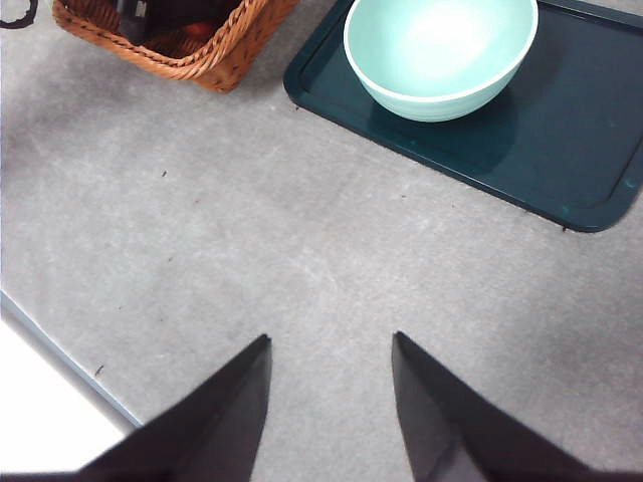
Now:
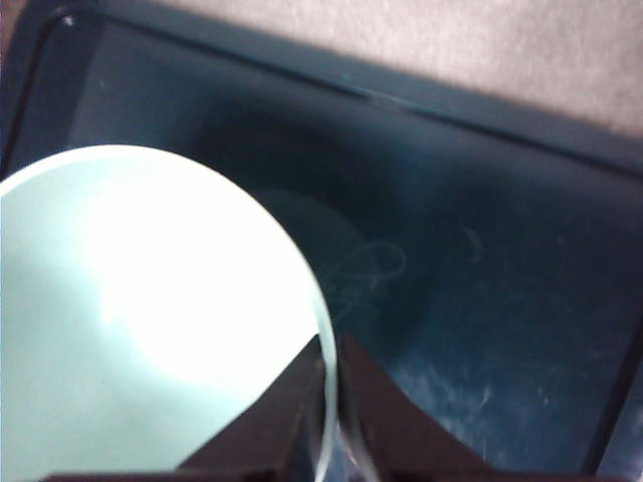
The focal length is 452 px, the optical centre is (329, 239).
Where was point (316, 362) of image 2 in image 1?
on the gripper
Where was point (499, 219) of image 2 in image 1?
[596, 52]
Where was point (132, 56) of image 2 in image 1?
out of view
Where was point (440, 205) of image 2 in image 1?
[568, 45]
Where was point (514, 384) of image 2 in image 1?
[596, 117]
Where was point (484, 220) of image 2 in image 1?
[589, 52]
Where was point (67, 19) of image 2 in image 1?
out of view
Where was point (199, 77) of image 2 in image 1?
out of view
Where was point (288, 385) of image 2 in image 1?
on the gripper
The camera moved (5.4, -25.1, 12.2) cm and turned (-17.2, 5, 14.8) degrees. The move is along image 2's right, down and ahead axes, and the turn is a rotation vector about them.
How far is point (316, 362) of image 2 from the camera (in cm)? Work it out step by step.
In image 1: it moves with the camera, so can't triangulate
Depth by eye ≈ 10.2 cm
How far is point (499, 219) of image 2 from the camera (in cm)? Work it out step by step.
In image 1: (596, 52)
Lens distortion: small
Corrected for the turn = (596, 52) rotated by (17.2, -5, -14.8) degrees = (513, -194)
Parallax in y = -194 - 219 = -413 px
Pixels from centre = -194 - 239 = -433 px
Depth = (focal length × move down - pixels from centre × move ahead) / parallax = (452 × (-25.1) - (-433) × 12.2) / (-413) = (-11345.2 - (-5282.6)) / (-413) = -6062.6 / (-413) = 14.7 cm
